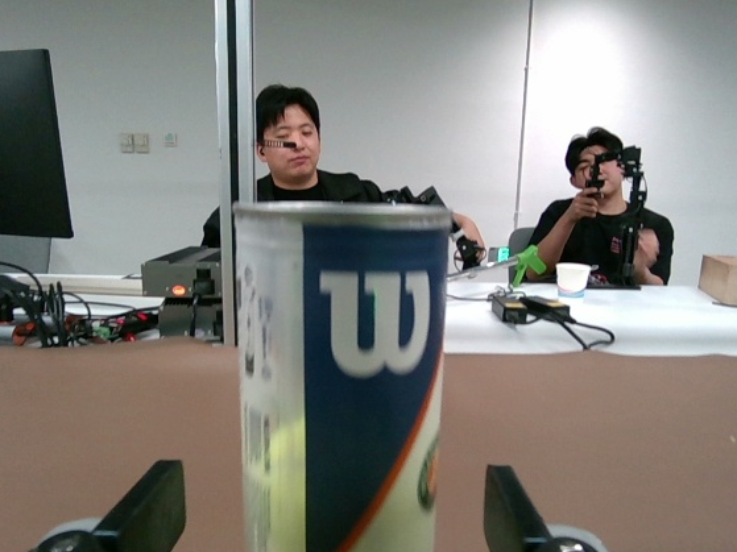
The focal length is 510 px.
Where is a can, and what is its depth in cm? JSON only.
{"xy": [342, 282], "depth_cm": 14.6}
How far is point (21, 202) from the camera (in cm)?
91.2
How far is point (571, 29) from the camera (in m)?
3.285
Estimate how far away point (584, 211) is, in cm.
138.1
